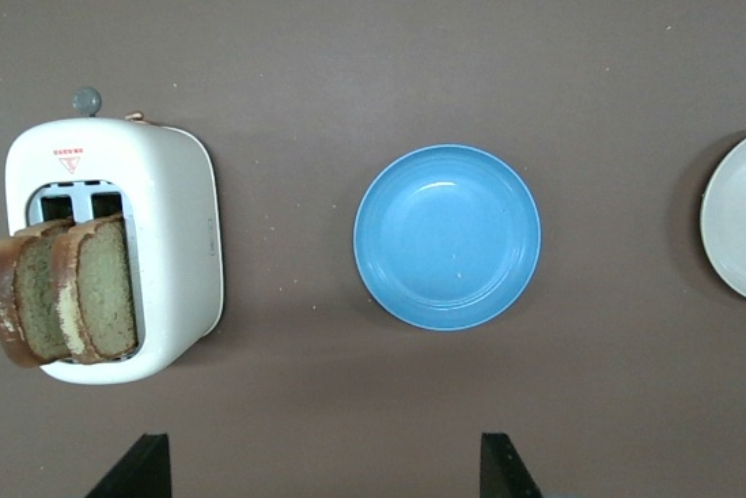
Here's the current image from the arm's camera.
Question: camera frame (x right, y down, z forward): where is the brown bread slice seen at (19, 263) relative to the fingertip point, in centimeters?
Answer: -22.7, -5.0, 20.0

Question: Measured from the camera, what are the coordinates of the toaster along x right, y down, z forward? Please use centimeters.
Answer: -21.8, -6.2, 41.9

